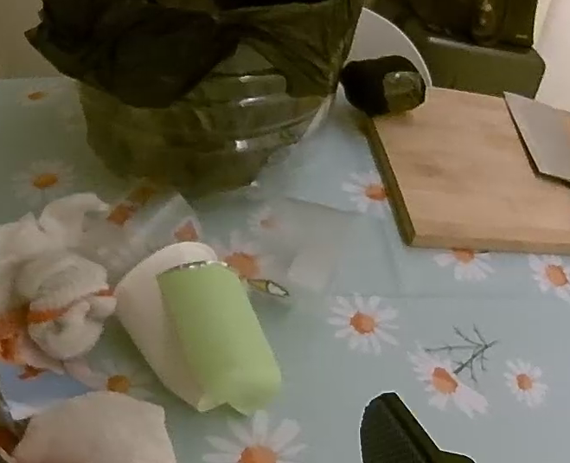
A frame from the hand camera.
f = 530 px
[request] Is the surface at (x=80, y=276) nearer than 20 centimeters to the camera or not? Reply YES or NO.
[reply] NO
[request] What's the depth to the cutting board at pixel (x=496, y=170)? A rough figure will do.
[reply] 53 centimeters
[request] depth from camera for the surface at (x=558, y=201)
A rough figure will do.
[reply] 51 centimeters
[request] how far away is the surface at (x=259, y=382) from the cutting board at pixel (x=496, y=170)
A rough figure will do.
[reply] 37 centimeters
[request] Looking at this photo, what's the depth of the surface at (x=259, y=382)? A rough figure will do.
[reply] 29 centimeters
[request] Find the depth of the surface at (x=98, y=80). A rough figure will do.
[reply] 33 centimeters
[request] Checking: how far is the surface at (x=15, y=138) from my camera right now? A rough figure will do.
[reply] 48 centimeters
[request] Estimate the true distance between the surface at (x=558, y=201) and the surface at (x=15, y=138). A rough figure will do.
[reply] 56 centimeters
